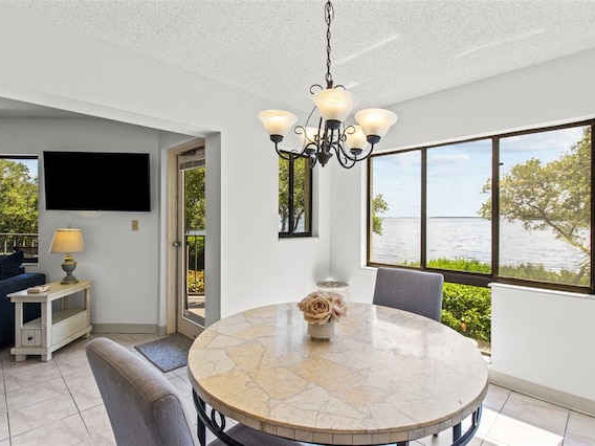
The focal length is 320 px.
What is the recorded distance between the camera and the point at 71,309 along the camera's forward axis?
3503 millimetres

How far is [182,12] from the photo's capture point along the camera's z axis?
1.82m

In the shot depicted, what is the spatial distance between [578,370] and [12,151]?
18.5 feet

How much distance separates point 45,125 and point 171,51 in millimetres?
2397

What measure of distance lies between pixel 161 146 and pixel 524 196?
356 centimetres

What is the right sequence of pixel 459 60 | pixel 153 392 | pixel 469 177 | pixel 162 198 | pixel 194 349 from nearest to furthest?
1. pixel 153 392
2. pixel 194 349
3. pixel 459 60
4. pixel 469 177
5. pixel 162 198

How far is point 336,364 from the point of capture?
4.02 feet

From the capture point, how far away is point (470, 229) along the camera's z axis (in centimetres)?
284

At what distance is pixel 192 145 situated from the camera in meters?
3.35

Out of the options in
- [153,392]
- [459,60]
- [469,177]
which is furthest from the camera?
[469,177]

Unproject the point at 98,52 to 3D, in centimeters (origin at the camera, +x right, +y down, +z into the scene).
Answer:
(-129, -110, 211)

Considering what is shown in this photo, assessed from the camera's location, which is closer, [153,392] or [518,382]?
[153,392]

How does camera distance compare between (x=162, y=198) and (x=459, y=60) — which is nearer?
(x=459, y=60)

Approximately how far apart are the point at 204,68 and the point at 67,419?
2603 millimetres

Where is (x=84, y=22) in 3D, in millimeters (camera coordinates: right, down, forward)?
(-1267, -1193, 1936)

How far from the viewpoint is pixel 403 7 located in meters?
1.74

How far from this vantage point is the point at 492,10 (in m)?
1.75

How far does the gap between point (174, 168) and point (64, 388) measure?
226 cm

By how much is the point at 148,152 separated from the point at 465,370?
3642 mm

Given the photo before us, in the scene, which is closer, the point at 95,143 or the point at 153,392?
the point at 153,392

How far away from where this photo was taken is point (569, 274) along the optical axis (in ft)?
7.66

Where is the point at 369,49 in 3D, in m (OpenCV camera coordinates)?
(0.49, -1.18, 2.17)

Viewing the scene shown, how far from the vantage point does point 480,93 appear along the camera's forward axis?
2626 mm
